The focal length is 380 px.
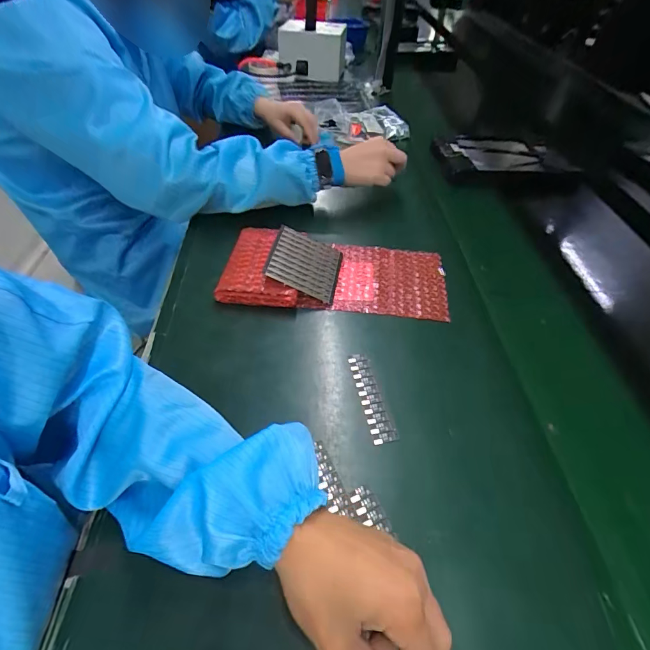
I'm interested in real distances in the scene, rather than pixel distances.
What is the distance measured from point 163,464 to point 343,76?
1.11 meters

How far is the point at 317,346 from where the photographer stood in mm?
403

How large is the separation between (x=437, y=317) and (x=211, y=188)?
0.34 m

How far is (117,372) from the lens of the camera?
279 millimetres

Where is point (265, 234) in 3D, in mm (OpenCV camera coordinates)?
(-78, -119, 492)

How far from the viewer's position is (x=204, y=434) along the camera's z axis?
0.878 feet

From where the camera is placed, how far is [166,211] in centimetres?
54.6

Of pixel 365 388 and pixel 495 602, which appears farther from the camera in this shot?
pixel 365 388

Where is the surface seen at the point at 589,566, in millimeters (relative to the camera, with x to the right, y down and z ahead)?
(186, 169, 265)

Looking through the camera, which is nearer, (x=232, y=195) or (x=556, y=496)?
(x=556, y=496)

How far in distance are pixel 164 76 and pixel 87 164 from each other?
27.3 cm

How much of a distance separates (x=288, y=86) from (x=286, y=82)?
0.045 ft

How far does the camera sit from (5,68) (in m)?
0.50

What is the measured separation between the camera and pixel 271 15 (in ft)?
3.44

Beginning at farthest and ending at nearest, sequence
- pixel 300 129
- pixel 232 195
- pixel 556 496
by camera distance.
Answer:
1. pixel 300 129
2. pixel 232 195
3. pixel 556 496

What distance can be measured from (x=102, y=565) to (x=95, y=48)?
23.34 inches

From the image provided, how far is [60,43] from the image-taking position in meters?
0.47

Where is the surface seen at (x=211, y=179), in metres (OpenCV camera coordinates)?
(-0.149, -0.192, 0.497)

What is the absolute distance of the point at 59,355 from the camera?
23.8cm

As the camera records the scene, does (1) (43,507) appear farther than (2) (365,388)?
No

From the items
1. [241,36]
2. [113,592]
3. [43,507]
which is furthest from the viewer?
[241,36]

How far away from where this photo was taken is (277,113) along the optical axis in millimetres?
659

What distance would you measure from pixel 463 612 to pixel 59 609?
0.28 metres
